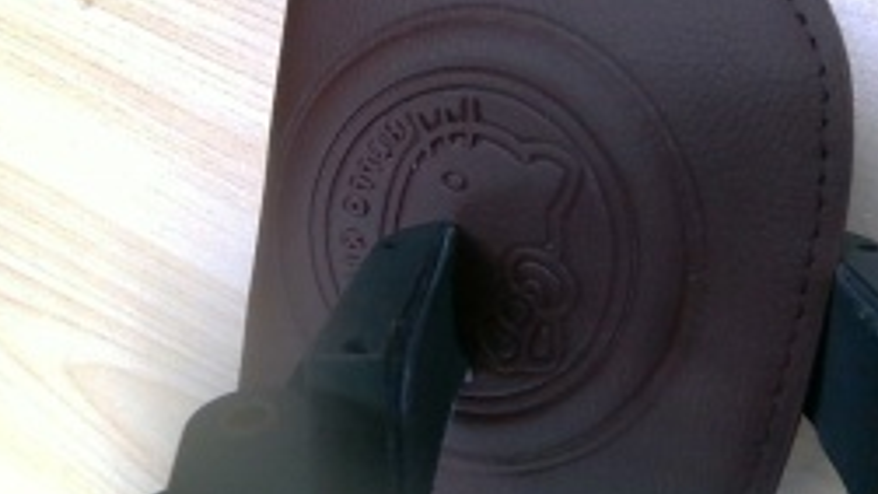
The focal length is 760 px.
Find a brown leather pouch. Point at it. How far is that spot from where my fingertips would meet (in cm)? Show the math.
Where the fingertips would meet: pixel (615, 278), depth: about 11.2 cm
Brown leather pouch: pixel (564, 75), depth: about 9.6 cm
Ahead = object depth - fingertip depth = 9.6 - 11.2 = -1.6 cm
Right of the fingertips: about -0.8 cm
Down from the fingertips: about -2.7 cm
Total distance = sqrt(ahead^2 + right^2 + down^2) = sqrt((-1.6)^2 + (-0.8)^2 + (-2.7)^2) = 3.2 cm
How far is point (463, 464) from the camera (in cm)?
10.7
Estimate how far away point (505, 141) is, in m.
0.100
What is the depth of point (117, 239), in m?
0.160
